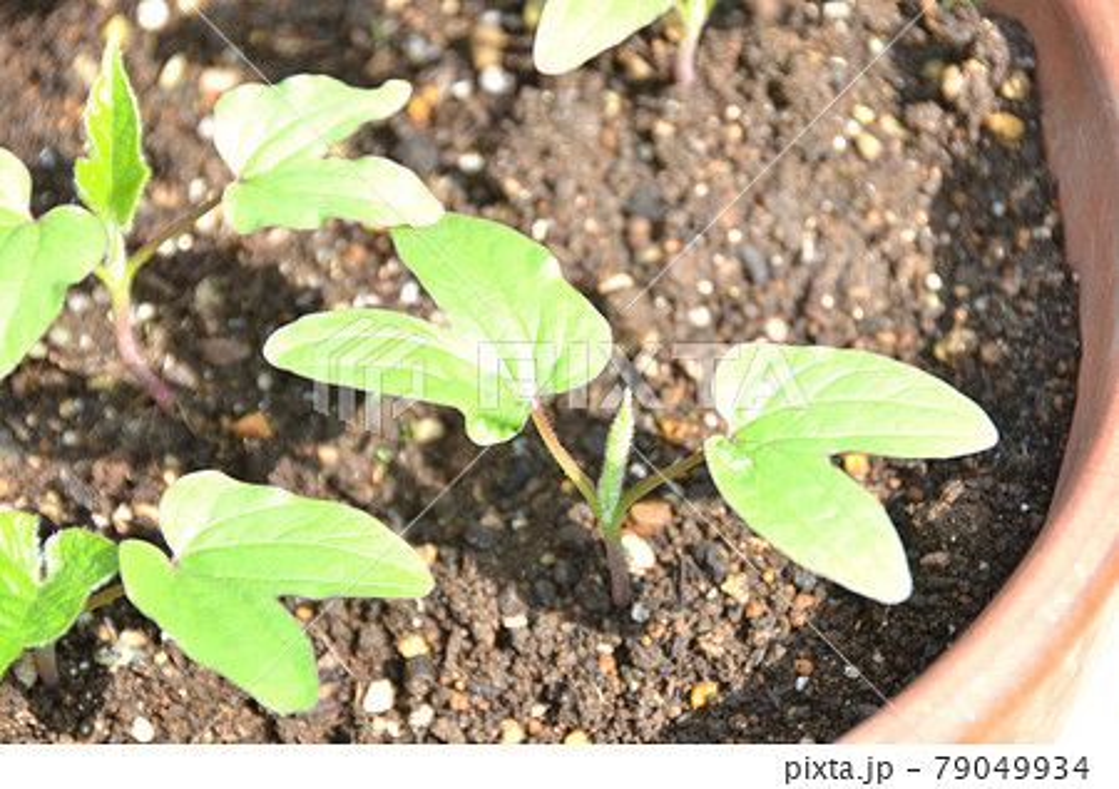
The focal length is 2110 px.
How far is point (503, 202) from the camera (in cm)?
30.0
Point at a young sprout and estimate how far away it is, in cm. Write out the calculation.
Location: (573, 349)
Endpoints: (279, 329), (990, 444)
Size in the image = sqrt((990 - 279)^2 + (444 - 329)^2) = 720 px
Physical size ≈ 8.8 cm
Distance = focal length * physical size / size in the image = 2110 * 8.8 / 720 = 25.8 cm
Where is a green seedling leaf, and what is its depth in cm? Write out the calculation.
Location: (478, 334)
Endpoints: (264, 347), (603, 319)
Size in the image = sqrt((603 - 264)^2 + (347 - 319)^2) = 340 px
Physical size ≈ 4.2 cm
Distance = focal length * physical size / size in the image = 2110 * 4.2 / 340 = 26.1 cm
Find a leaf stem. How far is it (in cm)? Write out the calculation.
Location: (130, 347)
Endpoints: (103, 277), (160, 406)
Size in the image = sqrt((160 - 103)^2 + (406 - 277)^2) = 141 px
Physical size ≈ 2.0 cm
Distance = focal length * physical size / size in the image = 2110 * 2.0 / 141 = 29.9 cm
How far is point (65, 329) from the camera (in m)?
0.301
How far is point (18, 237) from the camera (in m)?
0.264
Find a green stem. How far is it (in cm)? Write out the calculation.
Location: (563, 456)
Endpoints: (533, 401), (598, 511)
Size in the image = sqrt((598 - 533)^2 + (511 - 401)^2) = 128 px
Physical size ≈ 1.6 cm
Distance = focal length * physical size / size in the image = 2110 * 1.6 / 128 = 26.4 cm
